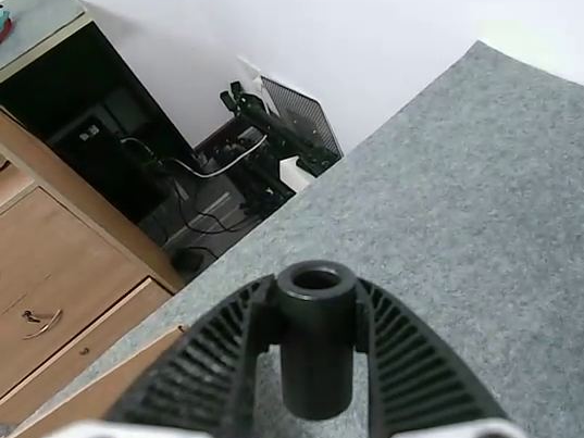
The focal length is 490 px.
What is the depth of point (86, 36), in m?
1.22
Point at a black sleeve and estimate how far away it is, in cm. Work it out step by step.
Location: (317, 342)
Opposite edges: (280, 338), (356, 342)
Size in the image = sqrt((356 - 280)**2 + (342 - 338)**2) = 76 px
Actual size ~ 1.9 cm
Depth = focal length * actual size / size in the image = 490 * 1.9 / 76 = 12.2 cm
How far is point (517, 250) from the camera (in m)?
0.42
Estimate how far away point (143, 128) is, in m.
1.43
